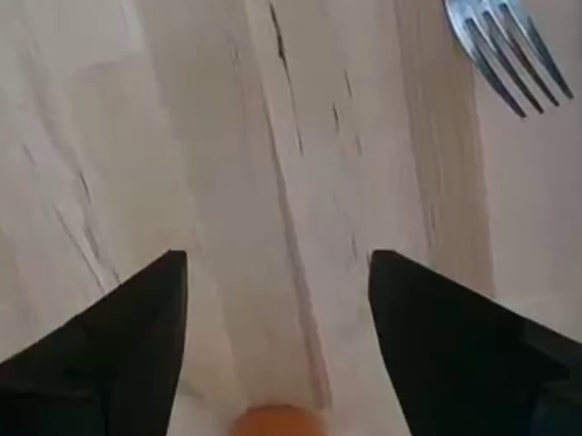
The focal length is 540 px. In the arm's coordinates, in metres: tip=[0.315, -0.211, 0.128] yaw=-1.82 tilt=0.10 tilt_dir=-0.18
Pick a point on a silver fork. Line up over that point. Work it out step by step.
Silver fork: at (491, 19)
Spot straight below the gripper: (255, 144)
Error right in the image ≈ 0.096 m
Error up in the image ≈ 0.054 m
Image right, in the arm's axes = (cos(yaw), sin(yaw)) = (cos(-1.82), sin(-1.82)) = (-0.247, -0.969)
Image up, in the arm's axes = (-sin(yaw), cos(yaw)) = (0.969, -0.247)
Move = error right × image right + error up × image up = 0.096 × (-0.247, -0.969) + 0.054 × (0.969, -0.247) = (0.029, -0.106) m
Goal = tip + move = (0.315, -0.211) + (0.029, -0.106) = (0.344, -0.317) m
Distance to move = √(0.029² + (-0.106)²) = 0.110 m
Lined up already (within 0.02 m)? 0.110 ≥ 0.02, so no
